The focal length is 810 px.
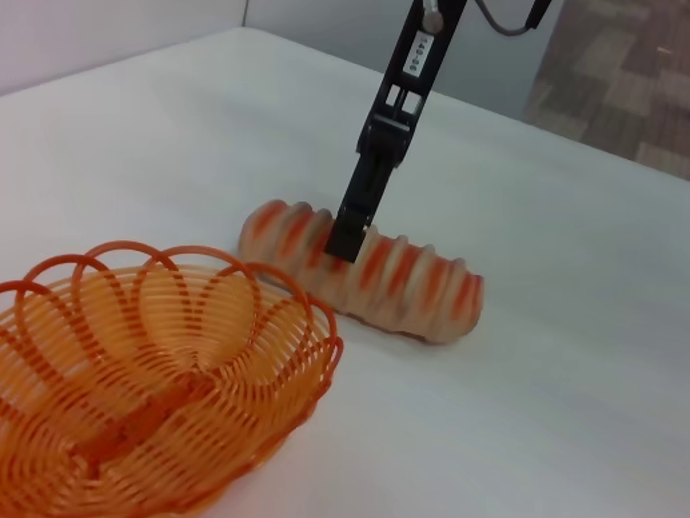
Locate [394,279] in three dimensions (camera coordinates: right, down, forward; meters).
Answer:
(0.026, 0.011, 0.428)

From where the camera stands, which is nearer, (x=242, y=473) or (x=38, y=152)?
(x=242, y=473)

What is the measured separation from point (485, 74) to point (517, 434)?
707mm

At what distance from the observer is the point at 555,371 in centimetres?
44.4

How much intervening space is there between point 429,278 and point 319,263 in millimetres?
59

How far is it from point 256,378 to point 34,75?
0.358 meters

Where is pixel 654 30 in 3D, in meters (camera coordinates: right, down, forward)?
(1.953, -1.445, 5.207)

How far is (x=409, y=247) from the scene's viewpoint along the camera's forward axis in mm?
452

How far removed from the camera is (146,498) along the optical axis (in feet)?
0.953

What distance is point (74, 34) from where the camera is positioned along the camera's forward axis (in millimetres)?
629

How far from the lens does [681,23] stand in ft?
18.418

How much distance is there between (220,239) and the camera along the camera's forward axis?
1.584 feet

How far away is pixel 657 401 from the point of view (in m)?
0.442

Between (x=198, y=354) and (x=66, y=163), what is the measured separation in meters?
0.217

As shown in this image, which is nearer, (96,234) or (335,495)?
(335,495)

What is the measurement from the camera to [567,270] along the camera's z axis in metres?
0.557

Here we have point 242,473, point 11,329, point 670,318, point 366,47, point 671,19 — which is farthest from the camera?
point 671,19

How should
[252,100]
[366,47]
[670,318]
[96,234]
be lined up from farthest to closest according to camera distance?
[366,47]
[252,100]
[670,318]
[96,234]

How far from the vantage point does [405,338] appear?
437 millimetres

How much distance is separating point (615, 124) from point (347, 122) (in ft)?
9.275

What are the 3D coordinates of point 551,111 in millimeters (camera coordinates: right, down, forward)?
(818, -584, 3244)

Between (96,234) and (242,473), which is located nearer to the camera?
(242,473)

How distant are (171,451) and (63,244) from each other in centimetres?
17.1
